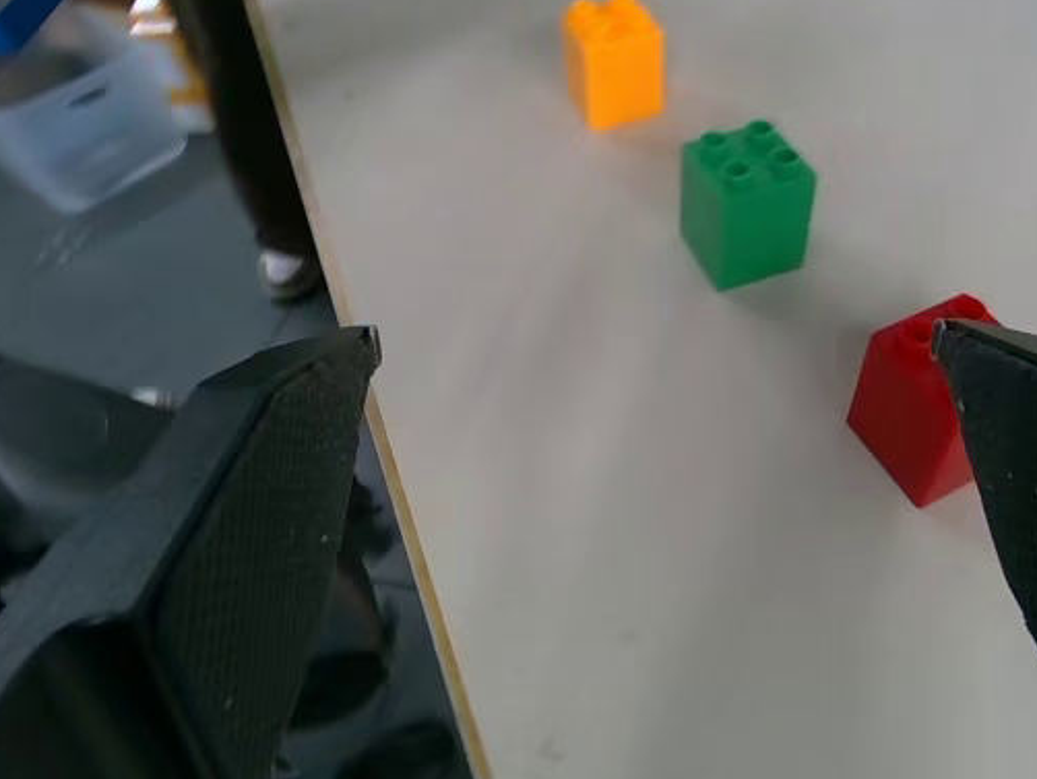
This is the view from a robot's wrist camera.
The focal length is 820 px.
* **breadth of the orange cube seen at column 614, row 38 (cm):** 4.0
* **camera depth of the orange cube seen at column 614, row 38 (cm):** 30.6
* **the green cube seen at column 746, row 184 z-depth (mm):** 243
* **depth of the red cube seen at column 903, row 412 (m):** 0.202
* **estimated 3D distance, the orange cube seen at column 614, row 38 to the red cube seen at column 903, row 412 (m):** 0.177
